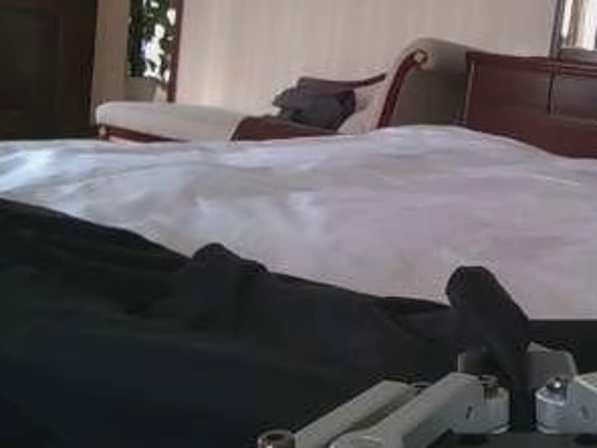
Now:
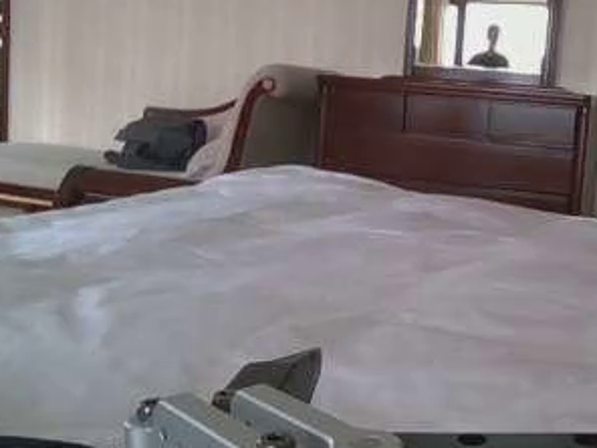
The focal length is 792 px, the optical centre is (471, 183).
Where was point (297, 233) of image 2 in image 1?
[470, 174]
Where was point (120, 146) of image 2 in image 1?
[276, 111]
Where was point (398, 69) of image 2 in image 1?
[545, 51]
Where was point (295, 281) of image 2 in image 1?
[480, 207]
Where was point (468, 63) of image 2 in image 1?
out of view
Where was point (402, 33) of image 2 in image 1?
[551, 16]
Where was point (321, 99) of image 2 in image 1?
[468, 76]
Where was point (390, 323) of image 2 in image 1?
[579, 245]
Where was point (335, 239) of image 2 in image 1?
[508, 182]
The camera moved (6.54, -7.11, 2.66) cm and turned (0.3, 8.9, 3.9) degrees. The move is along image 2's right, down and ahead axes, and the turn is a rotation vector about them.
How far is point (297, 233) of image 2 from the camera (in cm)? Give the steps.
Same point in image 1: (470, 174)
Lens distortion: small
Corrected for the turn = (470, 174) rotated by (-0.3, -8.9, -3.9) degrees = (346, 182)
Disparity in y = 182 - 233 = -51 px
Pixels from centre = 182 - 183 = -1 px
Depth = (focal length * move down - pixels from centre * move ahead) / disparity = (792 * (-7.11) - (-1) * 2.66) / (-51) = (-5631.12 - (-2.66)) / (-51) = -5628.46 / (-51) = 110.4 cm
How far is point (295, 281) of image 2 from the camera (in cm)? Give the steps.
Same point in image 1: (480, 207)
Lens distortion: small
Corrected for the turn = (480, 207) rotated by (-0.3, -8.9, -3.9) degrees = (358, 215)
Disparity in y = 215 - 281 = -66 px
Pixels from centre = 215 - 183 = 32 px
Depth = (focal length * move down - pixels from centre * move ahead) / disparity = (792 * (-7.11) - 32 * 2.66) / (-66) = (-5631.12 - 85.12) / (-66) = -5716.24 / (-66) = 86.6 cm
